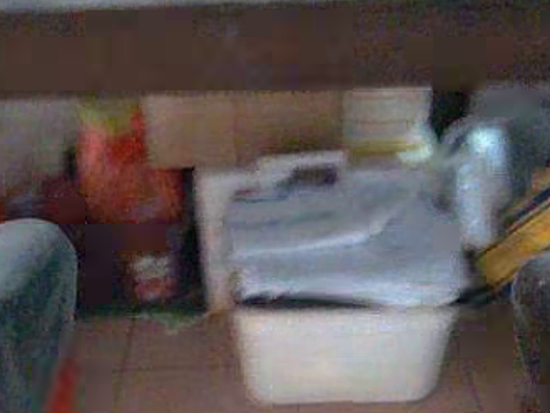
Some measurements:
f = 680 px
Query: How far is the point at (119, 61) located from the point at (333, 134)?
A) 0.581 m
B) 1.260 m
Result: A
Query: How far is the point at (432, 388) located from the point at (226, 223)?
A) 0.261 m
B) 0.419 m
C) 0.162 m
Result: B
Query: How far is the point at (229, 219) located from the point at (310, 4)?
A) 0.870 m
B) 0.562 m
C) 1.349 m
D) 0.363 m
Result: B
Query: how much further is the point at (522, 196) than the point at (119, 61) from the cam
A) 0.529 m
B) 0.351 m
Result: A
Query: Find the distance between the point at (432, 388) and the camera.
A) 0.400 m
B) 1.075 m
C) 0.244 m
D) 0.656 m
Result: B
